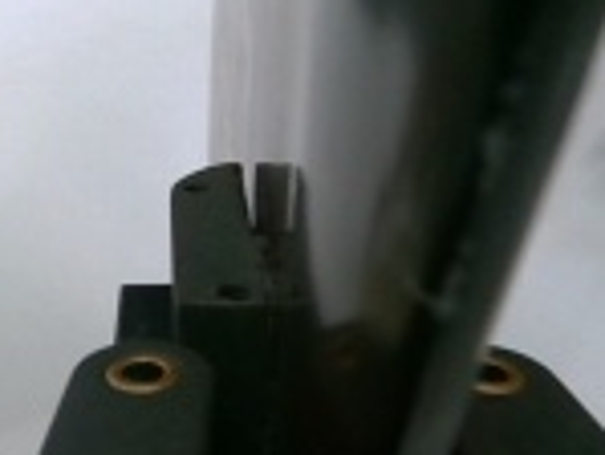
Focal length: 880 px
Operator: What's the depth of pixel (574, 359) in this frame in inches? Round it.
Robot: 14 inches
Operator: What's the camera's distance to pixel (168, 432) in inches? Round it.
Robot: 3 inches
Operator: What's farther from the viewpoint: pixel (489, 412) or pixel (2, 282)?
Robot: pixel (2, 282)
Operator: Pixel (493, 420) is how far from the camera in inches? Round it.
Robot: 3 inches
